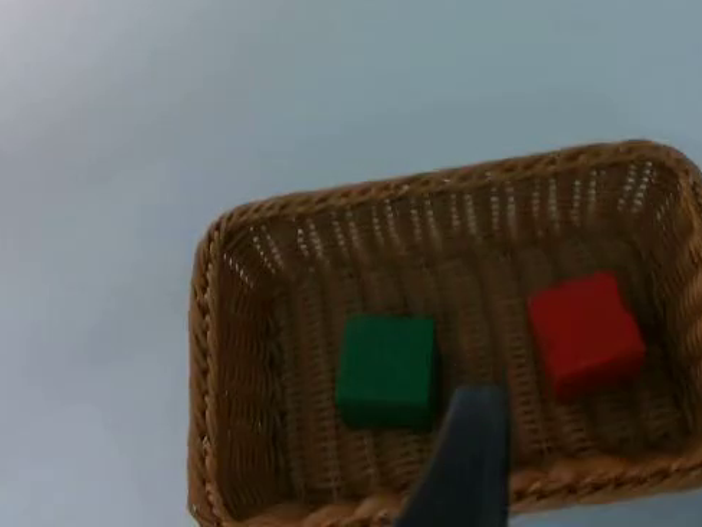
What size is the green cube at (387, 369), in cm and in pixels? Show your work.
Real size: about 6.0 cm
Edge pixels: (385, 427), (389, 317)
Size in the image = sqrt((389 - 385)^2 + (427 - 317)^2) = 110 px
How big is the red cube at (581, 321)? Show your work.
Real size: about 6.0 cm
Edge pixels: (567, 281), (605, 385)
Size in the image = sqrt((605 - 567)^2 + (385 - 281)^2) = 111 px
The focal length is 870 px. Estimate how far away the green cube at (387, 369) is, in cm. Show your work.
Depth = focal length * real size / size in the image = 870 * 6.0 / 110 = 47.5 cm
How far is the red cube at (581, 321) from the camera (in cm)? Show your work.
Depth = focal length * real size / size in the image = 870 * 6.0 / 111 = 47.0 cm
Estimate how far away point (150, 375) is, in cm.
53.1
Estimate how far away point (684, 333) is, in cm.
49.7
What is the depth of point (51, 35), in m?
0.67
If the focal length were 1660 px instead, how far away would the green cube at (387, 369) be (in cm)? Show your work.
Depth = focal length * real size / size in the image = 1660 * 6.0 / 110 = 90.5 cm
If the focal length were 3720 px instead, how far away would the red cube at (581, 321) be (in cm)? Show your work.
Depth = focal length * real size / size in the image = 3720 * 6.0 / 111 = 201.1 cm
